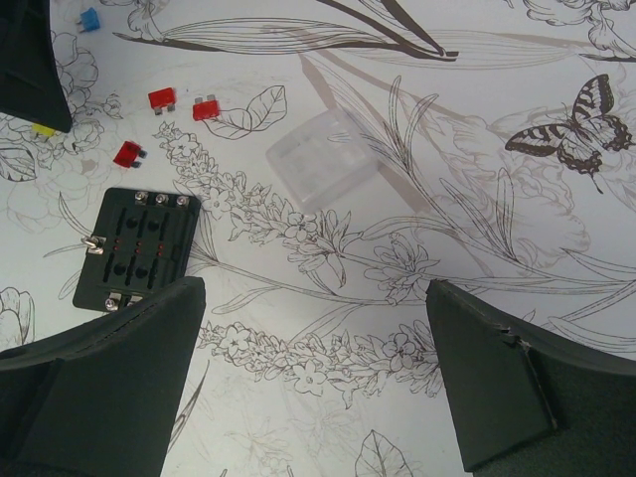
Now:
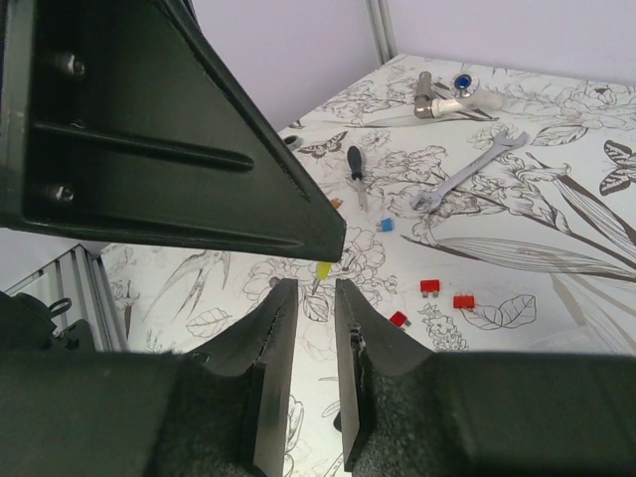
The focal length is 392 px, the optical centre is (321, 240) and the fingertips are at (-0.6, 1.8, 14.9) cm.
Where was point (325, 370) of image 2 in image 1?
[49, 242]
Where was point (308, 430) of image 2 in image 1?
[45, 321]
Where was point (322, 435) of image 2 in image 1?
[64, 320]
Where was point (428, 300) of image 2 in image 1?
[163, 118]
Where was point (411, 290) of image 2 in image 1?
[141, 109]
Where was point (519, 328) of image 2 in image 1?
[270, 128]
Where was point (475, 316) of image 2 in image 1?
[221, 125]
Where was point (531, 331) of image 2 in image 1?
[282, 129]
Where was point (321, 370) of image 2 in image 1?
[44, 243]
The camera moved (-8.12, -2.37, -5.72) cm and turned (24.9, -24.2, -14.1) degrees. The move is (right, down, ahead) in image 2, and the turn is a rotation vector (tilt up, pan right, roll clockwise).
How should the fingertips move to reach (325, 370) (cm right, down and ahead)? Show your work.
Same point in image 1: (49, 242)
Lens distortion: small
With the camera's turn undone = (49, 242) rotated by (-24.9, 24.2, 14.1) degrees = (226, 365)
Parallax in x = 226 - 325 = -99 px
Pixels from centre = 226 - 321 = -95 px
Depth = (focal length * move right - pixels from centre * move ahead) / parallax = (392 * (-8.12) - (-95) * (-5.72)) / (-99) = (-3183.04 - 543.4) / (-99) = -3726.44 / (-99) = 37.6 cm
Right of the camera = (x - centre x) * depth / focal length = (325 - 321) * 37.6 / 392 = 0.4 cm
Down from the camera = (y - centre y) * depth / focal length = (370 - 240) * 37.6 / 392 = 12.5 cm
From the fingertips = (right, down, depth) - fingertips = (0.4, 12.5, 37.6) - (-0.6, 1.8, 14.9) = (1.0, 10.7, 22.7) cm
Would closing now pinch that exact spot? no
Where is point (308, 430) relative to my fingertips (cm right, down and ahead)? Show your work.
Same point in image 1: (45, 321)
Lens distortion: small
With the camera's turn undone = (45, 321) rotated by (-24.9, 24.2, 14.1) degrees = (193, 438)
Parallax in x = 193 - 308 = -115 px
Pixels from centre = 193 - 321 = -128 px
Depth = (focal length * move right - pixels from centre * move ahead) / parallax = (392 * (-8.12) - (-128) * (-5.72)) / (-115) = (-3183.04 - 732.16) / (-115) = -3915.2 / (-115) = 34.0 cm
Right of the camera = (x - centre x) * depth / focal length = (308 - 321) * 34.0 / 392 = -1.1 cm
Down from the camera = (y - centre y) * depth / focal length = (430 - 240) * 34.0 / 392 = 16.5 cm
From the fingertips = (right, down, depth) - fingertips = (-1.1, 16.5, 34.0) - (-0.6, 1.8, 14.9) = (-0.5, 14.7, 19.1) cm
Would closing now pinch that exact spot? no
